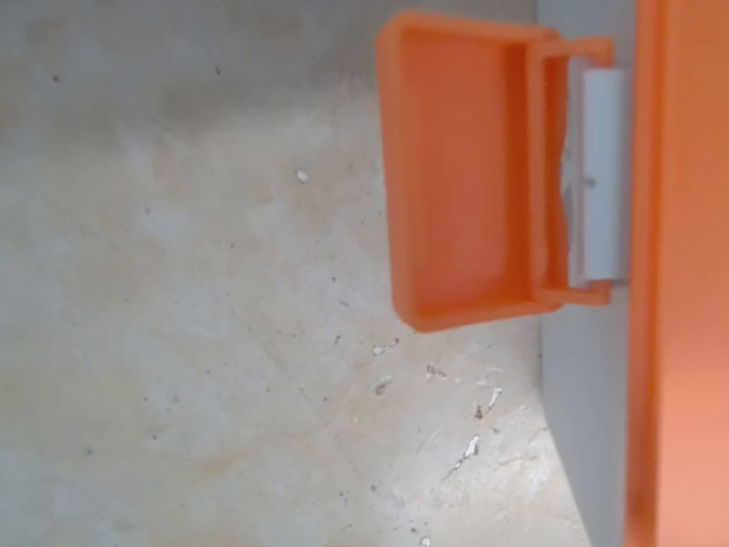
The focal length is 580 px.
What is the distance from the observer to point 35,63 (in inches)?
8.62

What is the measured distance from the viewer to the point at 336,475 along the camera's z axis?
237 millimetres

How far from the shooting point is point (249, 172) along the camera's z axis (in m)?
0.218

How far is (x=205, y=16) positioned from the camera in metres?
0.210

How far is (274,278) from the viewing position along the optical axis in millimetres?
224

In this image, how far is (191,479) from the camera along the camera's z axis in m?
0.243

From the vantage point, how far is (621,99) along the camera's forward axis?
8.3cm

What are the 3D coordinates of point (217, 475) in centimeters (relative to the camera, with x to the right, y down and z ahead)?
(-5.0, 7.1, 24.2)

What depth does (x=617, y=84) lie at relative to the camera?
0.083 metres

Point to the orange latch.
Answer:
(467, 183)

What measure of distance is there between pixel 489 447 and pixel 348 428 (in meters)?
0.055

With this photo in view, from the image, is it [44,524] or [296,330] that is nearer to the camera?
[296,330]

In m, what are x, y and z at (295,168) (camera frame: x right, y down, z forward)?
(-0.021, -0.034, 0.216)

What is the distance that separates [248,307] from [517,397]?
104mm

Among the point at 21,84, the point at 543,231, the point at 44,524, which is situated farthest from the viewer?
the point at 44,524

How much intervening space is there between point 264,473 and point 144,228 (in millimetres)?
93

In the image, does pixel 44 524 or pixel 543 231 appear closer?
pixel 543 231
